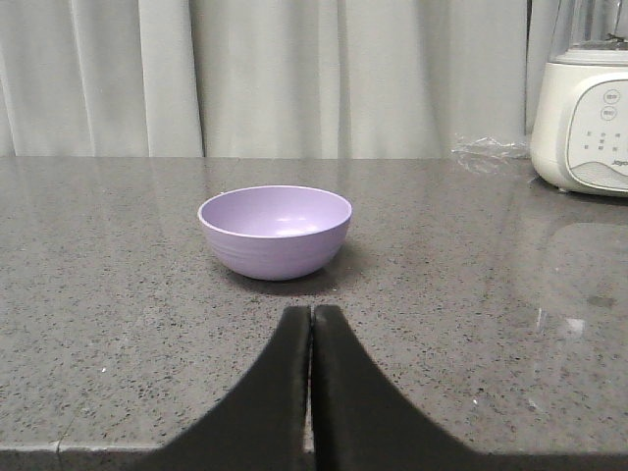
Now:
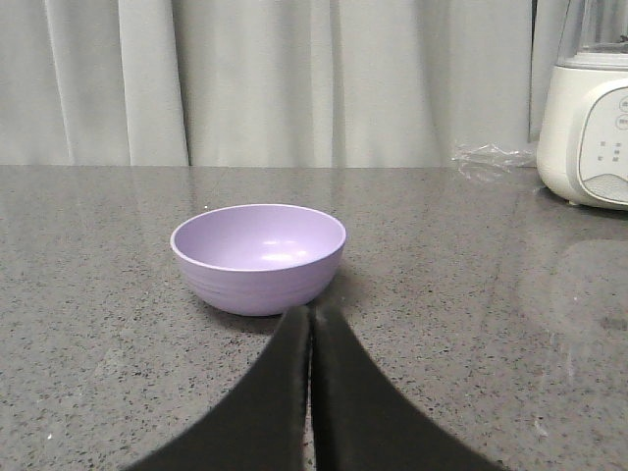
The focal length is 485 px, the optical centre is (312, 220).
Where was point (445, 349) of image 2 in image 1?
[439, 307]
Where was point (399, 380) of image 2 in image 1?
[398, 330]
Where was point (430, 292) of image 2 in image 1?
[427, 263]
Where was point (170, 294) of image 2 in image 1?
[195, 264]
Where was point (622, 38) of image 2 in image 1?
[609, 36]
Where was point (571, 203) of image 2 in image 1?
[561, 190]
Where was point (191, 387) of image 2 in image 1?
[220, 334]
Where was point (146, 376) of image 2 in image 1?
[181, 326]
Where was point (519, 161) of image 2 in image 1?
[515, 153]
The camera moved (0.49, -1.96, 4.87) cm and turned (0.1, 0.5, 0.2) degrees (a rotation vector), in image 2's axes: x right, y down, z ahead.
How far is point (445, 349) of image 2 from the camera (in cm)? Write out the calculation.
In image 1: (439, 307)
Lens distortion: small
Without the rotation = (439, 307) rotated by (-0.1, -0.5, -0.2) degrees = (435, 307)
Shift in y = 307 − 349 = -42 px
Pixels from centre = 307 − 220 = 87 px
Depth = (focal length × move down − pixels from centre × move ahead) / shift = (485 × (-1.96) − 87 × 4.87) / (-42) = (-950.6 − 423.69) / (-42) = -1374.29 / (-42) = 32.7 cm
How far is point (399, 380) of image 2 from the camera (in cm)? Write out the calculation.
In image 1: (398, 330)
Lens distortion: small
Without the rotation = (398, 330) rotated by (-0.1, -0.5, -0.2) degrees = (394, 330)
Shift in y = 330 − 380 = -50 px
Pixels from centre = 330 − 220 = 110 px
Depth = (focal length × move down − pixels from centre × move ahead) / shift = (485 × (-1.96) − 110 × 4.87) / (-50) = (-950.6 − 535.7) / (-50) = -1486.3 / (-50) = 29.7 cm
